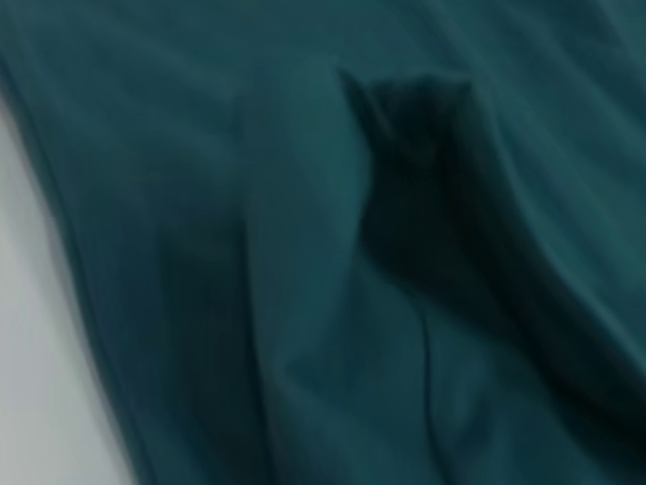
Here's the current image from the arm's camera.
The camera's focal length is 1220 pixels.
Q1. From where this photo was taken, how far away is the spot at pixel (x=590, y=391)? Reply in plain English.
A1. About 28.3 cm from the camera.

Q2. Estimate the camera's range to the spot at pixel (x=192, y=387). Reply in plain English.
A2. Around 26.6 cm.

Q3. what is distance of the spot at pixel (x=526, y=188) to the camera
Reply in plain English.
A3. It's about 39.8 cm away.

Q4. Camera-to-spot at pixel (x=232, y=19) range? Reply in plain English.
A4. Maybe 40.3 cm.

Q5. The spot at pixel (x=81, y=105) from the spot at pixel (x=232, y=19), distance? Reply in plain English.
A5. That's roughly 8.5 cm.

Q6. What's the camera depth reading for the spot at pixel (x=81, y=105)? Reply in plain English.
A6. Approximately 33.4 cm.

